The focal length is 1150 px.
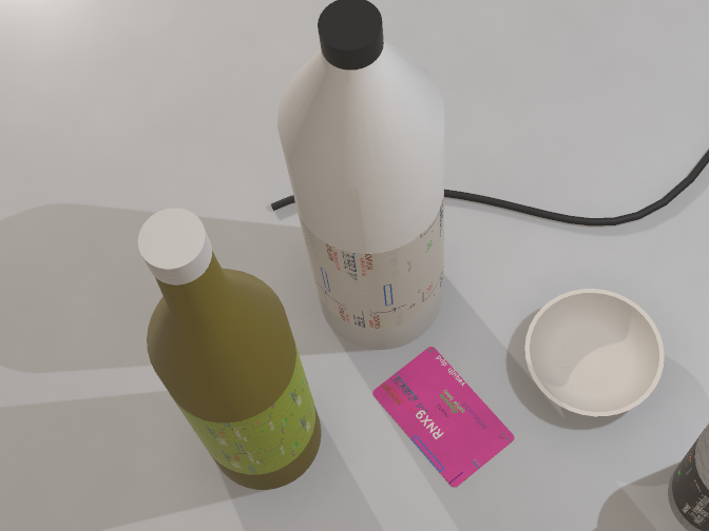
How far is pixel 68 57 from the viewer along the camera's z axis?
916 millimetres

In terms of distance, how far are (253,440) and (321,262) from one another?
11.5 cm

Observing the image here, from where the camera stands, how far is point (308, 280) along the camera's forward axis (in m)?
0.818

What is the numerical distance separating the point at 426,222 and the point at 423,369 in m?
0.164

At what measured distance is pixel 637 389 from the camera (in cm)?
75.6

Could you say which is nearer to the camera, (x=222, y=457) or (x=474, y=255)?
(x=222, y=457)

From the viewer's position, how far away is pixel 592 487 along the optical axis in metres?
0.743

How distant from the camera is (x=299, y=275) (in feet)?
2.693

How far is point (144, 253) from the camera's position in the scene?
498 mm

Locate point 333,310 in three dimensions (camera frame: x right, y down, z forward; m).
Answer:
(-0.014, 0.030, 0.756)

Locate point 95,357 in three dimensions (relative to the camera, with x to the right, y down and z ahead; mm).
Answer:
(-183, 65, 804)

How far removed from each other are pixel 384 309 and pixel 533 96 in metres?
0.242

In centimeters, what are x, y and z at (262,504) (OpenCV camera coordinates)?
(-6.1, 15.7, 75.3)

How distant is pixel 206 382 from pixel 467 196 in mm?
318

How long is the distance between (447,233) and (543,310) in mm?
96

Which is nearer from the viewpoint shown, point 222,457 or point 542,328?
point 222,457

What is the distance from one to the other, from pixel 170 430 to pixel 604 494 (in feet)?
0.952

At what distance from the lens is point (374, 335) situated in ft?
2.522

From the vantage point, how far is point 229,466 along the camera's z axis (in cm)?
71.3

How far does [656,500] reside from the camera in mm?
737
